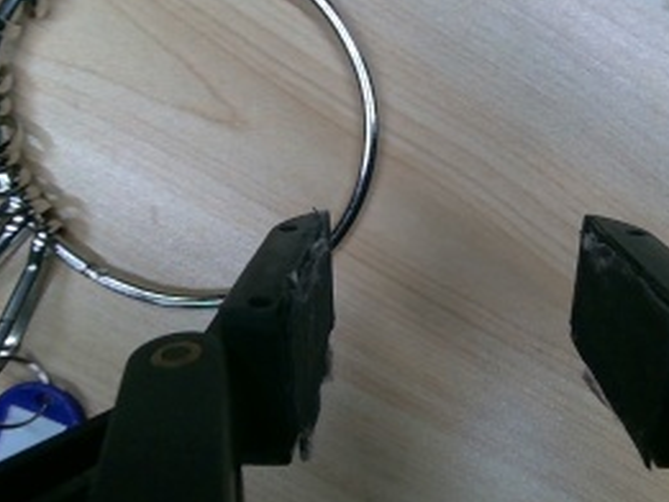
From where this photo was taken, how far away is the point at column 16, row 323? Round it.
=> 15 cm
From where this photo was taken, how far away is the point at column 329, row 175? Round it.
=> 13 cm
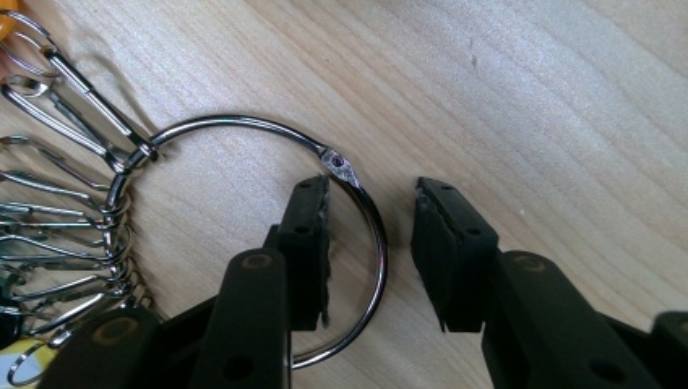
From where this photo was taken, how far away is the point at column 361, row 151? Round it.
=> 11 cm
From where this photo was taken, how far away is the point at column 237, row 295? Round it.
=> 6 cm
